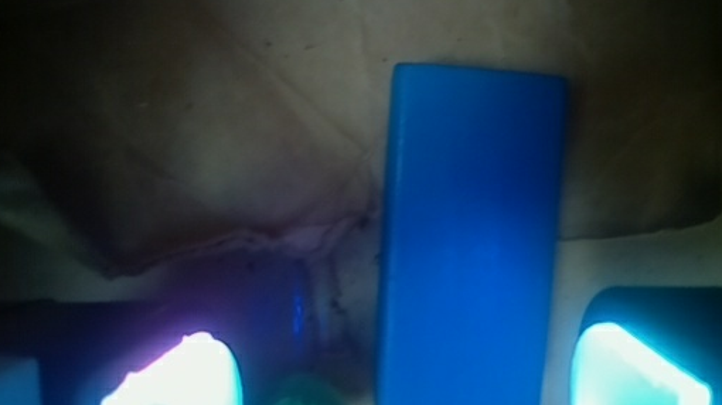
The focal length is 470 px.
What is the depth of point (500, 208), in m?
0.077
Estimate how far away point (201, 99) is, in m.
0.093
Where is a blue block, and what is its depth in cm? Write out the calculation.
Pixel: (476, 133)
Edges: (384, 242), (554, 253)
Size in the image = √((554 − 384)² + (253 − 242)²) = 170 px
Physical size ≈ 2.8 cm
Depth = focal length × physical size / size in the image = 470 × 2.8 / 170 = 7.7 cm
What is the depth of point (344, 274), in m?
0.095
